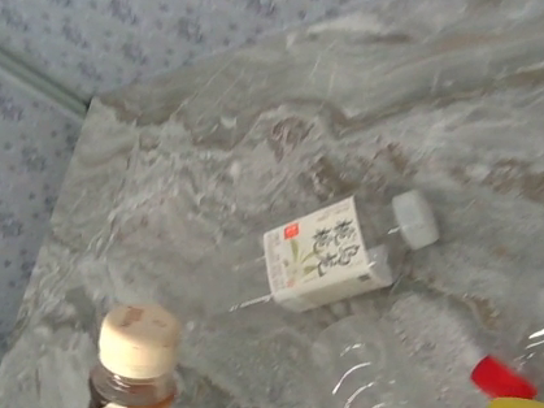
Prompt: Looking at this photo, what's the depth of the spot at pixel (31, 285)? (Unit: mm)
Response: 707 mm

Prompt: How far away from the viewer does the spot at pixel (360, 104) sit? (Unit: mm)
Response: 480 mm

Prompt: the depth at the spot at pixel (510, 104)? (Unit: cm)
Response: 39.5 cm

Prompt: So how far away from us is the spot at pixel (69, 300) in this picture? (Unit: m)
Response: 0.634 m

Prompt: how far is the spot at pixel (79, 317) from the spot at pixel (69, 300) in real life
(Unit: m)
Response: 0.040 m

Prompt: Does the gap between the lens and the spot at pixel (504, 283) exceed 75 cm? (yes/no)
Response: No

